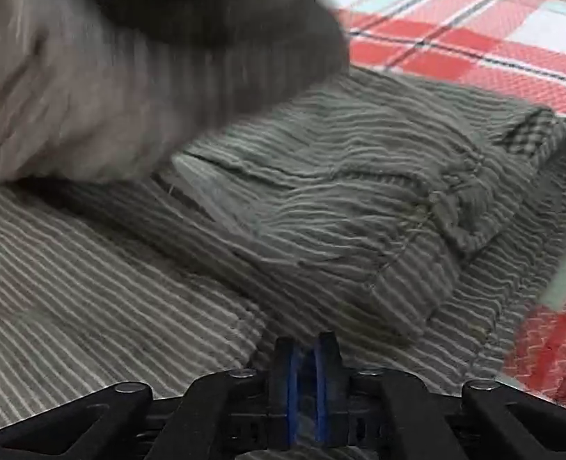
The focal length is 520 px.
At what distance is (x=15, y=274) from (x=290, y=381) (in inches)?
5.17

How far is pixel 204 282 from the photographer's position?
17.1 centimetres

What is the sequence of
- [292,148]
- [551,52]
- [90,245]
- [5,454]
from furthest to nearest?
[551,52] > [292,148] > [90,245] > [5,454]

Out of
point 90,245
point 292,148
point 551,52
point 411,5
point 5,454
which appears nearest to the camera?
point 5,454

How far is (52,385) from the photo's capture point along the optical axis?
0.143m

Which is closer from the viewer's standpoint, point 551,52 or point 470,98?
point 470,98

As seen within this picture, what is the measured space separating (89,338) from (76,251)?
4.2 centimetres

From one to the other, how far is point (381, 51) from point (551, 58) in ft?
0.367

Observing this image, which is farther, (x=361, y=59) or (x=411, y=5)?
(x=411, y=5)

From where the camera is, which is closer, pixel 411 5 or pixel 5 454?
pixel 5 454

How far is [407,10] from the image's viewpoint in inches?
14.34

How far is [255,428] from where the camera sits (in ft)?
0.312

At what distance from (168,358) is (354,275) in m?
0.062

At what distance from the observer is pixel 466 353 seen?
0.150 m

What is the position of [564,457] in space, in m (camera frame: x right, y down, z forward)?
(0.042, 0.035, 0.064)

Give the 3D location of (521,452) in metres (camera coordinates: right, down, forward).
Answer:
(0.036, 0.035, 0.068)

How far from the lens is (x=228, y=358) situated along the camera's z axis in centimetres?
14.5

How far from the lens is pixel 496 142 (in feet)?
0.656

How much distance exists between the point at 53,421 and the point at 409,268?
114mm

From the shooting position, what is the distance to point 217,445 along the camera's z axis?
81 millimetres

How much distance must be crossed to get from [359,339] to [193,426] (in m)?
0.084

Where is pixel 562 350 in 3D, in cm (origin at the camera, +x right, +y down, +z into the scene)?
(9.1, 4.0, 14.9)

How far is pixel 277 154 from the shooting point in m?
0.219
